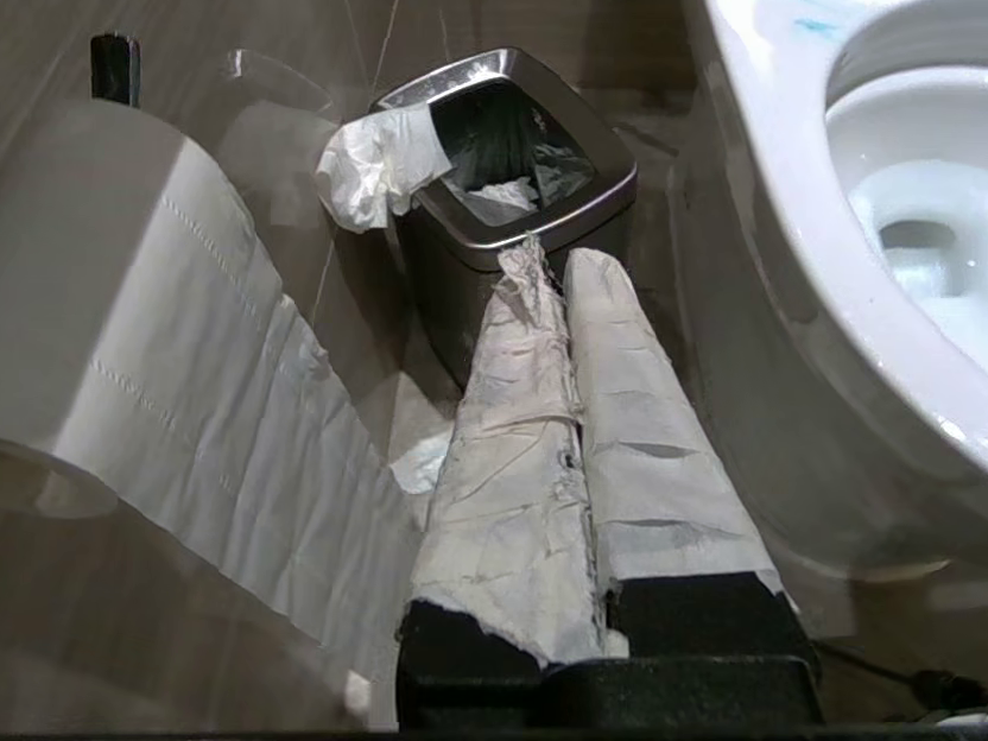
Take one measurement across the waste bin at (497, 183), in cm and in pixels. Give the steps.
Real size ≈ 21.3 cm
Opposite edges: (402, 256), (593, 111)
Size in pixels = √((593 − 402)² + (256 − 111)²) = 240 px
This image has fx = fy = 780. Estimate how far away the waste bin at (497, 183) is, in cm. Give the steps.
Distance from the camera = focal length × real size ÷ size in pixels = 780 × 21.3 ÷ 240 = 69.2 cm
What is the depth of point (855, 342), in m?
0.396
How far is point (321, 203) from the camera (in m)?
0.616
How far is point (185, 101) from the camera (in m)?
0.394
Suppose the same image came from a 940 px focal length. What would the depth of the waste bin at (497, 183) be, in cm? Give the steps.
Distance from the camera = focal length × real size ÷ size in pixels = 940 × 21.3 ÷ 240 = 83.4 cm
